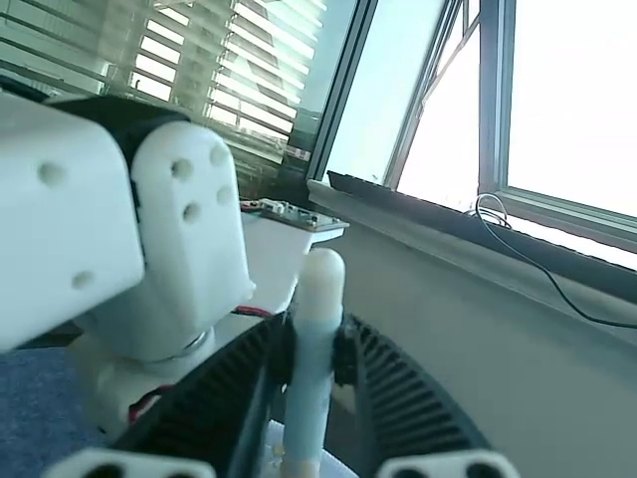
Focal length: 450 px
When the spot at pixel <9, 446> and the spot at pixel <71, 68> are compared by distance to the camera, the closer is the spot at pixel <9, 446>.
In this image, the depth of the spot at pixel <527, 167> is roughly 82.8 cm.
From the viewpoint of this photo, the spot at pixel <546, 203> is 81.0 cm away.
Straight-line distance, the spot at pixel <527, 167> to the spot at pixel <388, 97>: 31.2 cm.
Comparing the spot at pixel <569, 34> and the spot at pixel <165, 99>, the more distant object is the spot at pixel <569, 34>.
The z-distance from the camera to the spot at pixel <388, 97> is 70.0 cm.
